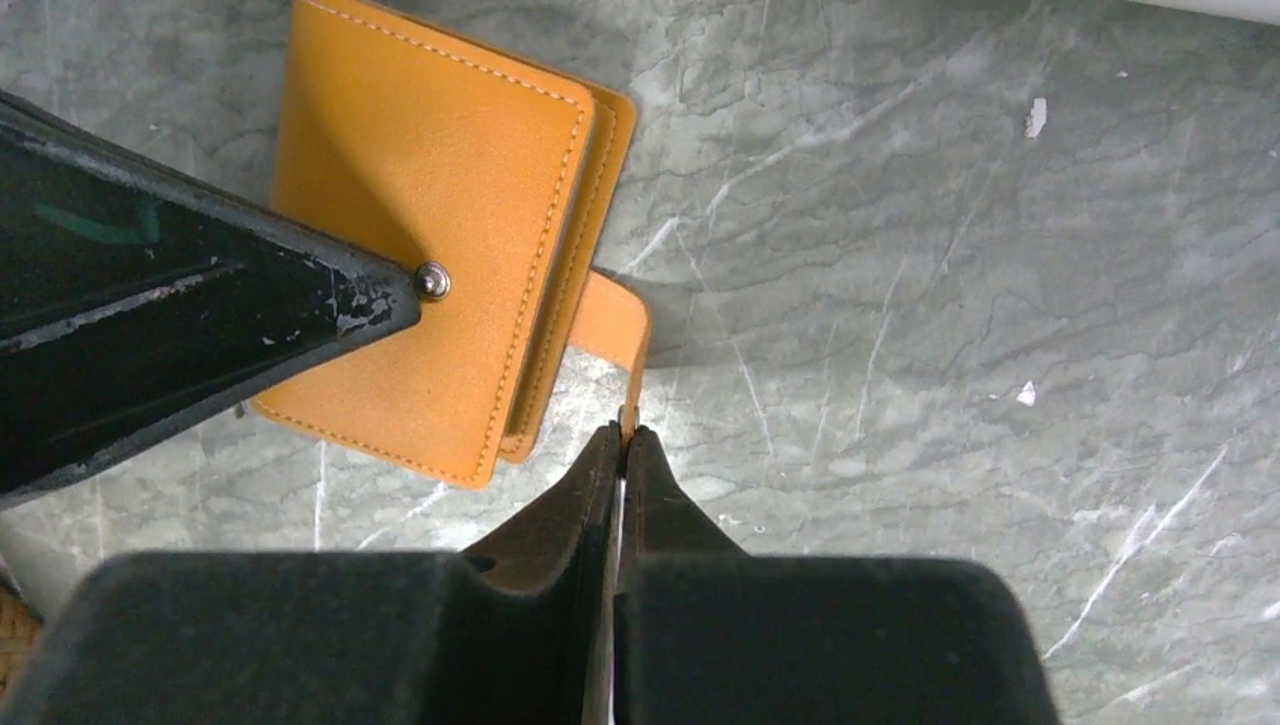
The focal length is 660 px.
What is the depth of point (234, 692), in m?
0.03
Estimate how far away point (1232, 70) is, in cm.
13.6
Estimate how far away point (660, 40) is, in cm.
14.6
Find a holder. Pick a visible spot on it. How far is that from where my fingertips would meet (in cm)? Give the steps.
Where the fingertips would meet: pixel (626, 442), depth: about 14.9 cm
Holder: pixel (430, 197), depth: about 14.2 cm
Forward = object depth - fingertip depth = 14.2 - 14.9 = -0.7 cm
Right of the fingertips: about -4.2 cm
Down from the fingertips: about -5.4 cm
Straight-line distance = sqrt(forward^2 + right^2 + down^2) = sqrt((-0.7)^2 + (-4.2)^2 + (-5.4)^2) = 6.9 cm
